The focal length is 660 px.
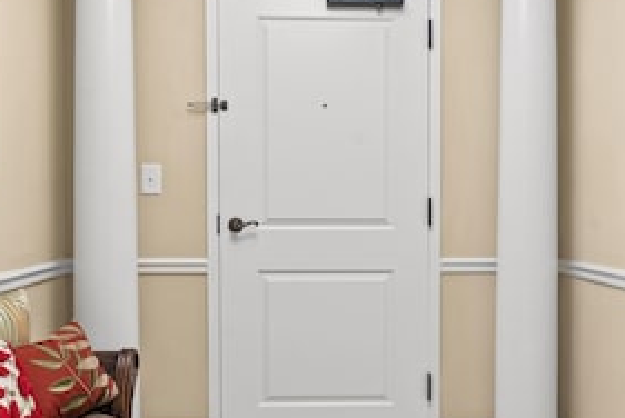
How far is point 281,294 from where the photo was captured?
2.88m

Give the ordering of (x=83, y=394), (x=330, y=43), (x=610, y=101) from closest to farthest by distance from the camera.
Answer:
(x=83, y=394), (x=610, y=101), (x=330, y=43)

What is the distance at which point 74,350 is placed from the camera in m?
1.94

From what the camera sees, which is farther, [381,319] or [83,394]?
[381,319]

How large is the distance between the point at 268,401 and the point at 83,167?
1262mm

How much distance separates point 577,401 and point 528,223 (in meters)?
0.78

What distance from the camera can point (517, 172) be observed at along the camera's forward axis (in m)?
2.63

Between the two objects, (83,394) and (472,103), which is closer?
(83,394)

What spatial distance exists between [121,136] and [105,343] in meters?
0.81

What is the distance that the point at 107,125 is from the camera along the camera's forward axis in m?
2.56

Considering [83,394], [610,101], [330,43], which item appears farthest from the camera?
[330,43]

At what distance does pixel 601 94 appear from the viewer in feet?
8.14

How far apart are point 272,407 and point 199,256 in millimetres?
734

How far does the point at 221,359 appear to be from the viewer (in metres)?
2.88

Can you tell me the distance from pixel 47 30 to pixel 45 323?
116 cm

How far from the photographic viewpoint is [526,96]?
2.59m

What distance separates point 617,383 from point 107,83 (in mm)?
2224

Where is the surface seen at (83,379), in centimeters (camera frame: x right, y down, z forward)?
(-66, 49, 192)

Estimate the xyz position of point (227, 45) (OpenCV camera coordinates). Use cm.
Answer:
(-36, -71, 283)

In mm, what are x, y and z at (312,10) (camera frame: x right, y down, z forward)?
(3, -867, 2829)

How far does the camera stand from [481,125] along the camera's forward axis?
289cm

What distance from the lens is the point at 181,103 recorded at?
2.84 m
